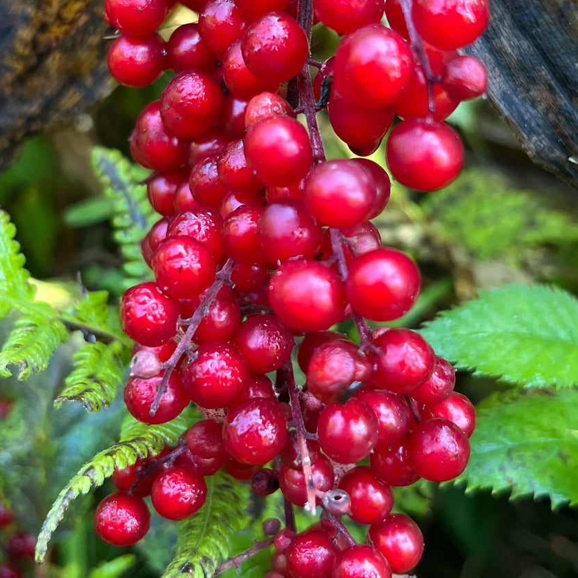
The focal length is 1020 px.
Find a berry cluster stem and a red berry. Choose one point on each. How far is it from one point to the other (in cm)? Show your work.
Berry cluster stem: pixel (192, 329), depth ≈ 7.8 cm
Red berry: pixel (372, 66), depth ≈ 7.2 cm
Offset in the image plane ≈ 2.3 cm
Depth offset = 7.8 - 7.2 = 0.6 cm
Total distance = sqrt(offset in the image plane^2 + depth offset^2) = sqrt(2.3^2 + 0.6^2) = 2.4 cm
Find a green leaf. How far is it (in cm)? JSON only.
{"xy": [524, 336], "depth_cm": 11.1}
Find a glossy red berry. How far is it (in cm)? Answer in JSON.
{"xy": [451, 10], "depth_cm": 7.3}
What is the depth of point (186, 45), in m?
0.09
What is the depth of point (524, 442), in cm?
10.6
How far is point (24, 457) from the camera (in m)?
0.13
